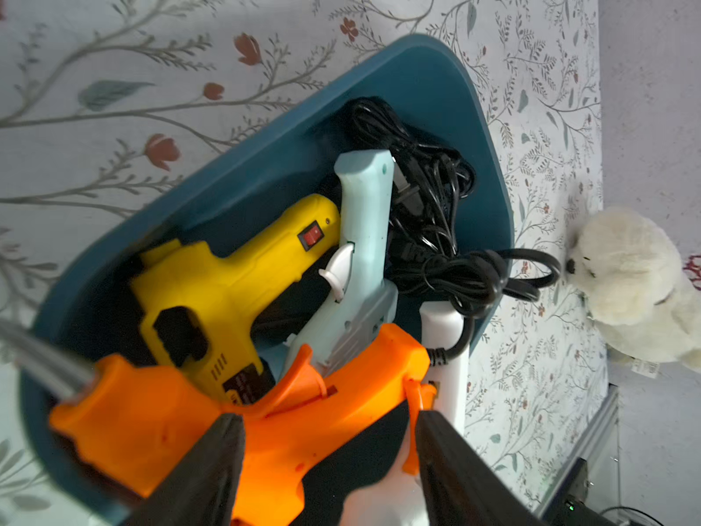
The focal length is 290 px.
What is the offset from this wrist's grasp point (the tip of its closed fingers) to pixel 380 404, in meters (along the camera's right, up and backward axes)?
(0.016, -0.001, -0.018)

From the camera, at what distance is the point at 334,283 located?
0.15m

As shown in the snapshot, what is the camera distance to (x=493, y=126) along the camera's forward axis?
301 millimetres

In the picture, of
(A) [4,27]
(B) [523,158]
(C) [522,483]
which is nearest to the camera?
(A) [4,27]

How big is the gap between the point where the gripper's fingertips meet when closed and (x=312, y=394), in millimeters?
19

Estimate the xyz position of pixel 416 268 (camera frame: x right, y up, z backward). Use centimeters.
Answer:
(3.9, -0.3, -17.9)

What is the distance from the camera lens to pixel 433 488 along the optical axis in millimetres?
84

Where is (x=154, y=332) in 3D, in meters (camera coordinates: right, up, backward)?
(-0.079, -0.026, -0.115)

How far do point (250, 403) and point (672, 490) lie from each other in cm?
90.2

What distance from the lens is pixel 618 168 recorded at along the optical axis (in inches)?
22.07

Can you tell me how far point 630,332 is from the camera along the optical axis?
0.44 m

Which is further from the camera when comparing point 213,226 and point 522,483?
point 522,483

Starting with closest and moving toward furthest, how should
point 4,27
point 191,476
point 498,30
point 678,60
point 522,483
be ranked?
point 191,476 → point 4,27 → point 498,30 → point 522,483 → point 678,60

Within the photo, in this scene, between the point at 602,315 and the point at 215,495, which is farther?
the point at 602,315

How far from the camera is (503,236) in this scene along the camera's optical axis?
22.3 cm

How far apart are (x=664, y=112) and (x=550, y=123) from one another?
308 millimetres

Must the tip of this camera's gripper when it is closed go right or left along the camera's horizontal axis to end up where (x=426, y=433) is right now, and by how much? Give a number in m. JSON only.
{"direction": "right", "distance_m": 0.026}

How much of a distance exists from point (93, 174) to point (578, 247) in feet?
1.75

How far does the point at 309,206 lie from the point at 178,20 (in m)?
0.10

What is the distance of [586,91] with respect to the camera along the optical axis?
0.42 m

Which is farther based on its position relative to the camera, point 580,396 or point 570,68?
point 580,396

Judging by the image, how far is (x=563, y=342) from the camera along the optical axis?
1.449ft

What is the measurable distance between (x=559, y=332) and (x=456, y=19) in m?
0.39

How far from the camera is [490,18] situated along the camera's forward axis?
0.29m

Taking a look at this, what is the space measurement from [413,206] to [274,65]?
11.1cm

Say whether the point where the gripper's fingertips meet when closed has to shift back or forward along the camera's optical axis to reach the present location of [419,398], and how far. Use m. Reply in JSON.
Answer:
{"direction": "forward", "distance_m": 0.023}

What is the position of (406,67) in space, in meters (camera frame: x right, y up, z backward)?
(0.030, 0.101, -0.162)
